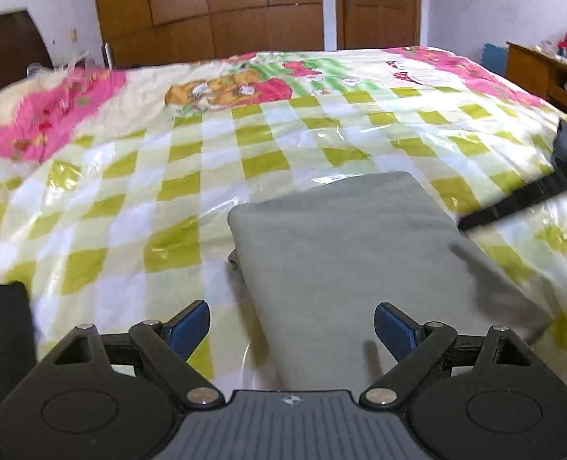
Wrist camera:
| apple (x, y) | No apple in view |
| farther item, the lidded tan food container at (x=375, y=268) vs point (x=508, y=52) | Not in frame |
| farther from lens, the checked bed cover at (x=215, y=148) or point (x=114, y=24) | Point (x=114, y=24) |
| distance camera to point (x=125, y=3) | 1513 mm |
